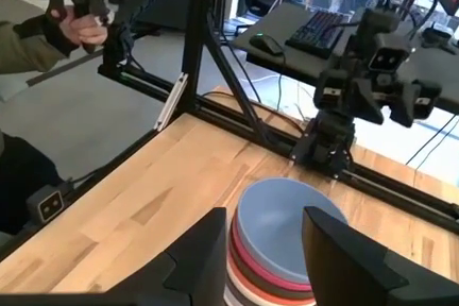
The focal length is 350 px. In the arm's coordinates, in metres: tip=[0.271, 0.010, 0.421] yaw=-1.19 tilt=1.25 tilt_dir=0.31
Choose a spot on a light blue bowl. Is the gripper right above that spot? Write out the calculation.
Light blue bowl: at (275, 199)
Spot straight below the gripper: below the image
Gap right in the image ≈ 0.095 m
Gap up in the image ≈ 0.253 m
Image right, in the arm's axes = (cos(yaw), sin(yaw)) = (cos(-1.19), sin(-1.19)) = (0.372, -0.928)
Image up, in the arm's axes = (-sin(yaw), cos(yaw)) = (0.928, 0.372)
Move = gap right × image right + gap up × image up = 0.095 × (0.372, -0.928) + 0.253 × (0.928, 0.372) = (0.270, 0.006) m
Goal = tip + move = (0.271, 0.010) + (0.270, 0.006) = (0.541, 0.016) m
Distance to move = √(0.270² + 0.006²) = 0.270 m
Lined up (within 0.02 m)? 0.270 ≥ 0.02, so no
